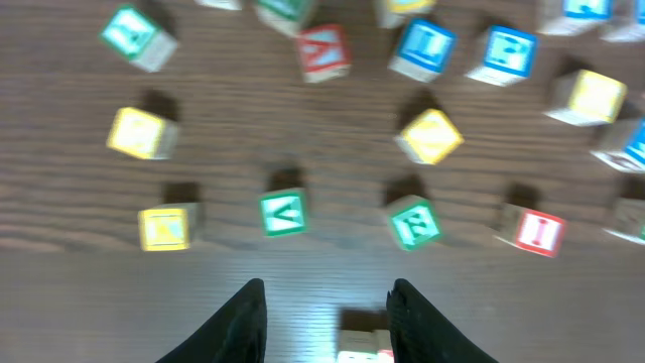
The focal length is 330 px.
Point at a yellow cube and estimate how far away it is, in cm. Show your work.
Location: (430, 137)
Edge pixels: (414, 120), (444, 157)
Span in pixels = √((444 − 414)² + (157 − 120)²) = 48 px
True span ≈ 3.4 cm
Depth = focal length × true span ÷ span in pixels = 330 × 3.4 ÷ 48 = 23.4 cm
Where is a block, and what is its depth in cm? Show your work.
Location: (133, 34)
Edge pixels: (124, 59), (152, 21)
Span in pixels = √((152 − 124)² + (59 − 21)²) = 47 px
True span ≈ 3.3 cm
Depth = focal length × true span ÷ span in pixels = 330 × 3.3 ÷ 47 = 23.2 cm
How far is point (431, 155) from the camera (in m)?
0.23
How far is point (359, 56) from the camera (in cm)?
25.8
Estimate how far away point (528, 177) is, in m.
0.27
